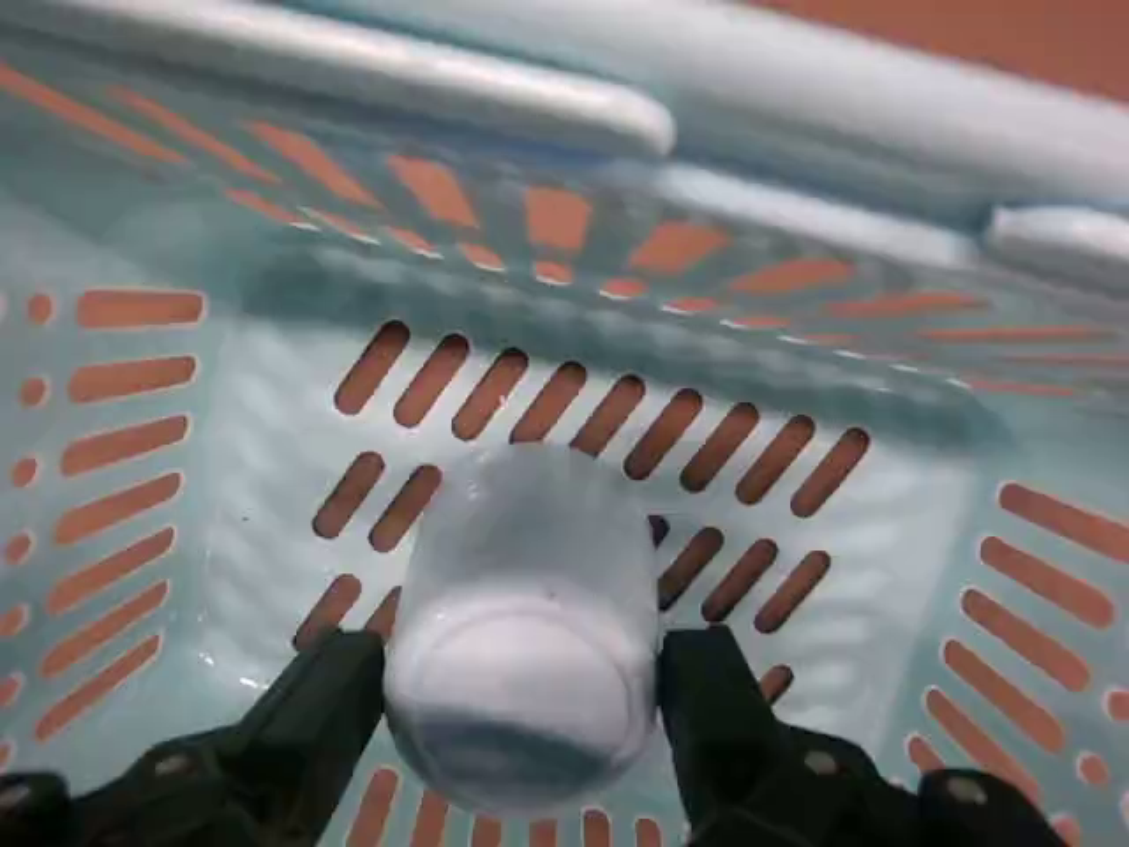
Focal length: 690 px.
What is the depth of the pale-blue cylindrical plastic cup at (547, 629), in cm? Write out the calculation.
True size ≈ 5.0 cm
Opposite edges: (397, 616), (660, 640)
Apparent size = √((660 − 397)² + (640 − 616)²) = 264 px
Depth = focal length × true size ÷ apparent size = 690 × 5.0 ÷ 264 = 13.1 cm
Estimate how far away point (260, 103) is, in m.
0.068
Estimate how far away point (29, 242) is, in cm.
12.4
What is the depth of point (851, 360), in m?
0.208
